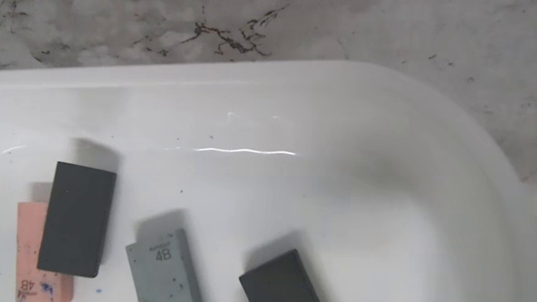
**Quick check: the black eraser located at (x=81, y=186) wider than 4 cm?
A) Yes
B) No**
B) No

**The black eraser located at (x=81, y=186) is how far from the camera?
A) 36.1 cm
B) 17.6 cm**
B) 17.6 cm

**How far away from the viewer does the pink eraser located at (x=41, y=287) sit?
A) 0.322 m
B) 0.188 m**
B) 0.188 m

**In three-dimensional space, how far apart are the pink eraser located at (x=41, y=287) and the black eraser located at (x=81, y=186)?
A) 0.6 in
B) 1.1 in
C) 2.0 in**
C) 2.0 in

